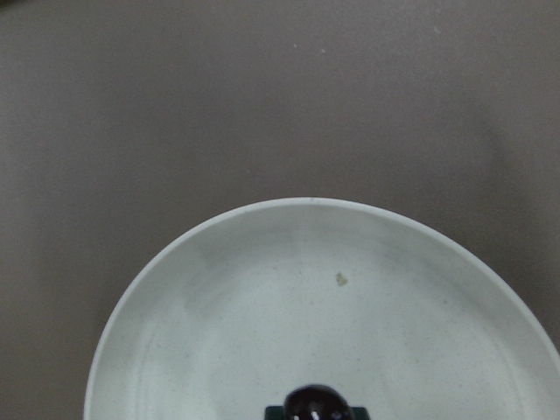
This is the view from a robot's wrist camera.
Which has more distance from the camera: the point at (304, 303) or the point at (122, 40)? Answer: The point at (122, 40).
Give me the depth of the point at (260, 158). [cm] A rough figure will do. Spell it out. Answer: Twenty centimetres.
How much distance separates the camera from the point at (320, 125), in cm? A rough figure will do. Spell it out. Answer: Twenty centimetres.
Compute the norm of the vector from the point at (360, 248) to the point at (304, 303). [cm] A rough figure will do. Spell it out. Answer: Four centimetres.
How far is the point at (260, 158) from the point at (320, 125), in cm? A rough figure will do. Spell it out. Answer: Three centimetres.
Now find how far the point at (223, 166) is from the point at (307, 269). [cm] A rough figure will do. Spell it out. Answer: Seven centimetres.
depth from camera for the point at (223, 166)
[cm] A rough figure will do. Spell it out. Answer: Twenty centimetres.
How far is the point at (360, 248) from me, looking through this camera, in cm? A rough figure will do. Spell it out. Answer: Eighteen centimetres.
